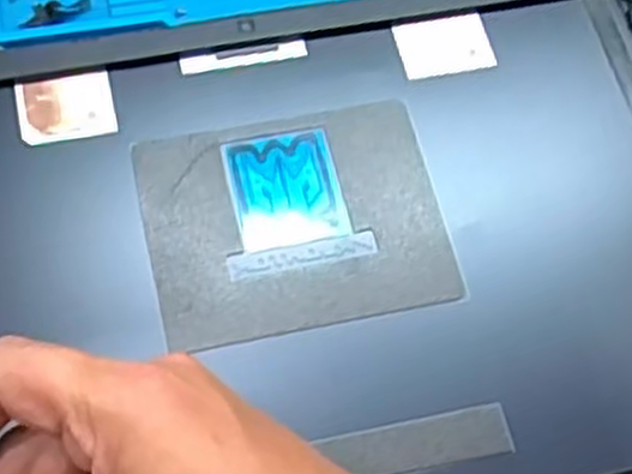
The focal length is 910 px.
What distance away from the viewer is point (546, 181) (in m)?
0.402

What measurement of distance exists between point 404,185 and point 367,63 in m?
0.065

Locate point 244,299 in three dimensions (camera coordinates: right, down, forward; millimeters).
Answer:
(-29, 25, 360)

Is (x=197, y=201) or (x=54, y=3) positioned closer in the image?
(x=197, y=201)

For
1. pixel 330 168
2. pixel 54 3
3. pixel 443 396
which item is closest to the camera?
pixel 443 396

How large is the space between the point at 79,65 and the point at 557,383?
245mm

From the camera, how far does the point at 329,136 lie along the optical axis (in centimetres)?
39.7

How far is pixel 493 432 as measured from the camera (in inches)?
13.60

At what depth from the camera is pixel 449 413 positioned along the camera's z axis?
348 millimetres

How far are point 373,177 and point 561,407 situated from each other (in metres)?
0.122

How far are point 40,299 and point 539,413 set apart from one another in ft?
0.658

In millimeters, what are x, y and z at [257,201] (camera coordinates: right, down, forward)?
(-25, -15, 382)

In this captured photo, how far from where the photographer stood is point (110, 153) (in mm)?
387

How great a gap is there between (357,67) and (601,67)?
11.4cm

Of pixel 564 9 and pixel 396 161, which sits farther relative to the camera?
pixel 564 9

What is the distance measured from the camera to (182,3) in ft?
1.439

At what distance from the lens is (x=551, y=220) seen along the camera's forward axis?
393 mm

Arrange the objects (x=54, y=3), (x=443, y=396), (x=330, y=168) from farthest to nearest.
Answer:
(x=54, y=3)
(x=330, y=168)
(x=443, y=396)

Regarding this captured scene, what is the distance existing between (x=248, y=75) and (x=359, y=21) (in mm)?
61

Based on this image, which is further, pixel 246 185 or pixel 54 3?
pixel 54 3

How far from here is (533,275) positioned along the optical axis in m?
0.377

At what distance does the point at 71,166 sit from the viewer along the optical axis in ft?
1.260

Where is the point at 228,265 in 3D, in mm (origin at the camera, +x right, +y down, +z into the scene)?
(-35, 12, 367)
